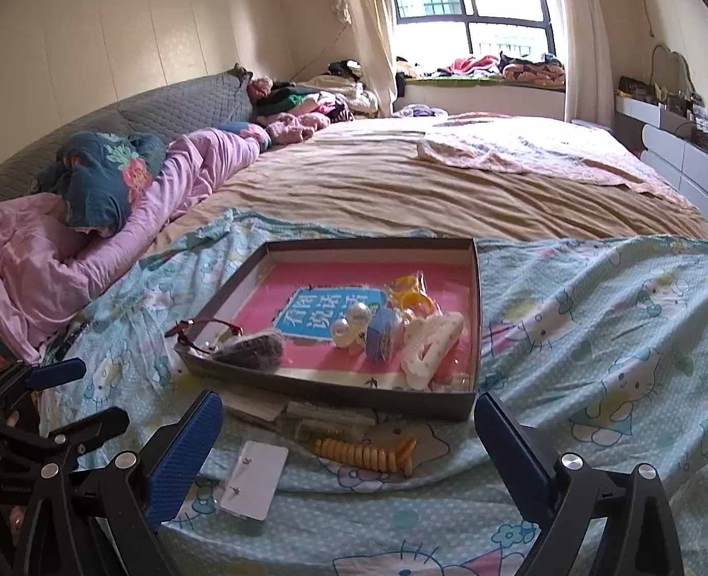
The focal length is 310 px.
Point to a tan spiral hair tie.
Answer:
(364, 455)

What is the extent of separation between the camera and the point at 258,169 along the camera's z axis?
111.6 cm

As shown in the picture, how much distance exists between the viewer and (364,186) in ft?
2.283

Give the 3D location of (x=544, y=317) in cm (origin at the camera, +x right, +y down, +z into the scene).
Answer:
(18.9, 2.6, 26.9)

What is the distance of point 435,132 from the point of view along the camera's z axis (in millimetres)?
1077

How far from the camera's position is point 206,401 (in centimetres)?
9.6

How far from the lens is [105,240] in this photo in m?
0.560

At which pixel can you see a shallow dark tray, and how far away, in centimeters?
[351, 392], 22.8 centimeters

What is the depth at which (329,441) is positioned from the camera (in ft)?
0.712

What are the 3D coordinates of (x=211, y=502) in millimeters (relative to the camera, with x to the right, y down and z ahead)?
(-112, 167, 184)

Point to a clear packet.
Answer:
[410, 292]

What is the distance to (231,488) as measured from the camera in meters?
0.187

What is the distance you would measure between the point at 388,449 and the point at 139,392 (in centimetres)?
28.9

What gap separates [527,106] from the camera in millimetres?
2017

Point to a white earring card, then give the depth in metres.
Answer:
[255,480], 0.192 metres

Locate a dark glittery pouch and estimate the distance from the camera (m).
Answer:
(252,353), 0.288 m

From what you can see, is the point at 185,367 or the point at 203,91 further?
the point at 203,91

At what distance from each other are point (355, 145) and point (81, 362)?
114.9 centimetres

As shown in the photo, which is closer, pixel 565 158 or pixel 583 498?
pixel 583 498

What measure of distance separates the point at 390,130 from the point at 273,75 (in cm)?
180.4

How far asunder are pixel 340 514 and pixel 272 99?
7.645 feet

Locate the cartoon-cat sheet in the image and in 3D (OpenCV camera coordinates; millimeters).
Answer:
(606, 330), at (257, 37, 238)

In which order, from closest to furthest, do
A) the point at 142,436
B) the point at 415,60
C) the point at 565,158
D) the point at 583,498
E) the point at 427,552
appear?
the point at 583,498, the point at 427,552, the point at 142,436, the point at 565,158, the point at 415,60
